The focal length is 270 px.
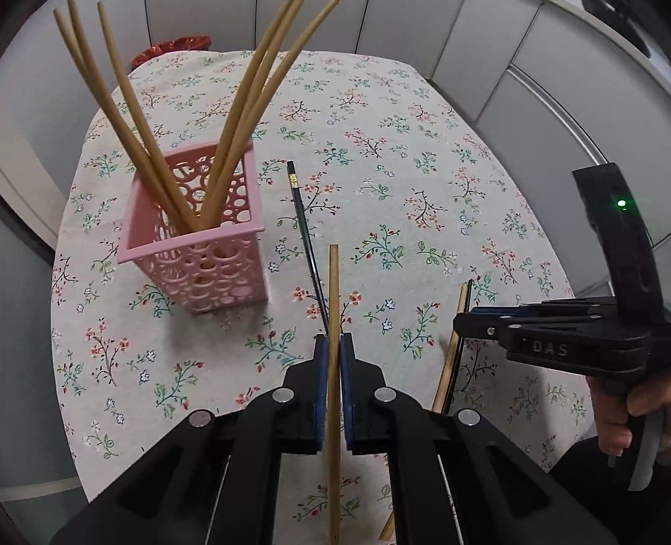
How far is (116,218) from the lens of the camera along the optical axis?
0.21m

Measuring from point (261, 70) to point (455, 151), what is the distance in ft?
1.02

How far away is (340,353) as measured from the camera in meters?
0.11

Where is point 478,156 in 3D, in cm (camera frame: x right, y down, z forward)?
(21.5, -17.6, 33.5)

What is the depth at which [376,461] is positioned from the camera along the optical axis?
0.519 feet

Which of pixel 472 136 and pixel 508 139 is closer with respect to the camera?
pixel 472 136

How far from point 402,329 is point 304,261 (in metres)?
0.10

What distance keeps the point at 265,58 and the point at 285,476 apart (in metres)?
0.27

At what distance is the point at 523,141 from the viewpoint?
636 millimetres

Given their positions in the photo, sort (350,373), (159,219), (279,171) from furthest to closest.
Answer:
(279,171)
(159,219)
(350,373)

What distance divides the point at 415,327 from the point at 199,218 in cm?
18.0

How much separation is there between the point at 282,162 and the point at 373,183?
10.0 centimetres

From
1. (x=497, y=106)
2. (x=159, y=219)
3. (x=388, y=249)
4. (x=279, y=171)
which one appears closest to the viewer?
(x=159, y=219)

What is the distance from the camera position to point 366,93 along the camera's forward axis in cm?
35.8

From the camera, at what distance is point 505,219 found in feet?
0.93

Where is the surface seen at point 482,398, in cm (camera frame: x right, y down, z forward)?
(12.9, 10.9, 18.8)

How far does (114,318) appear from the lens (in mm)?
168

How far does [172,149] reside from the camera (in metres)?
0.25

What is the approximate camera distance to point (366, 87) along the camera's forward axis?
1.203 feet

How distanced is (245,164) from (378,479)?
0.744 feet

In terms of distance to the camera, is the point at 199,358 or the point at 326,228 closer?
the point at 199,358

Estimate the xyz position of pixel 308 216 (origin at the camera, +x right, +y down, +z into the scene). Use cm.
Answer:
(-2.4, -5.2, 24.1)

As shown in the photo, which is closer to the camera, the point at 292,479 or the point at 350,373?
the point at 350,373
